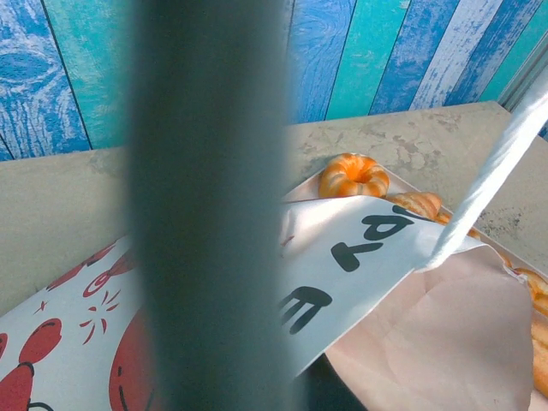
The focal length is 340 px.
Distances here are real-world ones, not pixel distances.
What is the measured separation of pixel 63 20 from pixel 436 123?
596 mm

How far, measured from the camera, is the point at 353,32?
0.49m

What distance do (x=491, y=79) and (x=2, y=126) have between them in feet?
2.79

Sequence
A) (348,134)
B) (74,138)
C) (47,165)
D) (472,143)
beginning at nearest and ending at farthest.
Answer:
1. (47,165)
2. (74,138)
3. (348,134)
4. (472,143)

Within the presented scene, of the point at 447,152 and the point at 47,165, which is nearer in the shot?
the point at 47,165

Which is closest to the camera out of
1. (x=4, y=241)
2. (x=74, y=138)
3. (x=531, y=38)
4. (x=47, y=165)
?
(x=4, y=241)

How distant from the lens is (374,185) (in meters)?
0.42

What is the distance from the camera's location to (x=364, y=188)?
41.2cm

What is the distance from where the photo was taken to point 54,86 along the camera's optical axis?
0.40 metres

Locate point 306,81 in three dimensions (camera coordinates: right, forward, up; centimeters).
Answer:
(4.8, 52.7, 19.6)

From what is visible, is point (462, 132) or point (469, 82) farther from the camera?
point (469, 82)

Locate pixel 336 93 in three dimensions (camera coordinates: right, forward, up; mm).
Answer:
(103, 567, 191)

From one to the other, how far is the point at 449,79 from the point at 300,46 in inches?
13.41

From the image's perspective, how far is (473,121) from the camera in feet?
2.14

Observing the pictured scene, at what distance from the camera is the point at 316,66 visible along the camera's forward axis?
51.5 cm

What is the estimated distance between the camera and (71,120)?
1.433ft

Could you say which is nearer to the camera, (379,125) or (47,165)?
(47,165)

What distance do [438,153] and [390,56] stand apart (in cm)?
18.1

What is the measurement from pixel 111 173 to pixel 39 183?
3.25 inches

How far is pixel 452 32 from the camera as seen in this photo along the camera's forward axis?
0.56 m

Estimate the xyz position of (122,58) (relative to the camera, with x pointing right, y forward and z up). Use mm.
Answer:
(-186, 404, 179)

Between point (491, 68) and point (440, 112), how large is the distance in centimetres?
14.3

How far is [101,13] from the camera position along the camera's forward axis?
0.36 meters
